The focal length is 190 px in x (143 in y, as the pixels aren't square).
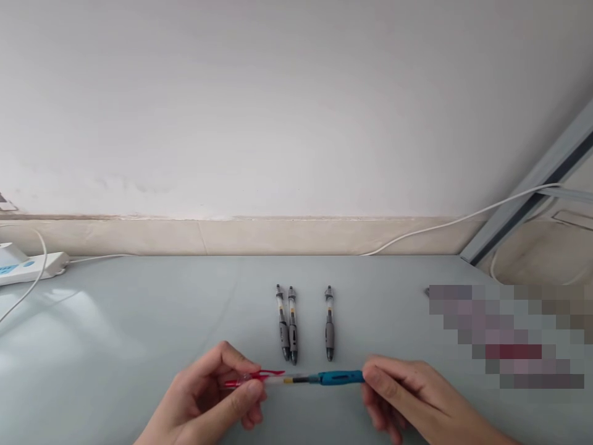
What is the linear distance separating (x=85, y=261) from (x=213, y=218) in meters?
0.324

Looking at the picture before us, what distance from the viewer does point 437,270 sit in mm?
460

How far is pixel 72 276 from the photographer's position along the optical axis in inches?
15.93

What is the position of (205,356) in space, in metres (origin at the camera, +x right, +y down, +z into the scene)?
(-0.086, 0.168, 0.174)

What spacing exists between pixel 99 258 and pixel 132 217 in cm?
16.2

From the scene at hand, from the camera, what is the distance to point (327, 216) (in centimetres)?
43.6

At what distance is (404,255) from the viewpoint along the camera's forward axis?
1.734 feet

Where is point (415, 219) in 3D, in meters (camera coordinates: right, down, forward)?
(0.261, -0.007, 0.459)

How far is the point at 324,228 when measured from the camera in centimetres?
44.0

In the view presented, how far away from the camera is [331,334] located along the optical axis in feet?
0.929

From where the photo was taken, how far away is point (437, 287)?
0.368 m

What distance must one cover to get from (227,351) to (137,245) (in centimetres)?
40.0

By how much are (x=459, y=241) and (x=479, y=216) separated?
0.278 feet

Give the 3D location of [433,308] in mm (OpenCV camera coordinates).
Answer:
(239, 201, 368)

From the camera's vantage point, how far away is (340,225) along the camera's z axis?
0.441m

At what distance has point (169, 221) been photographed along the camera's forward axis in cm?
39.1
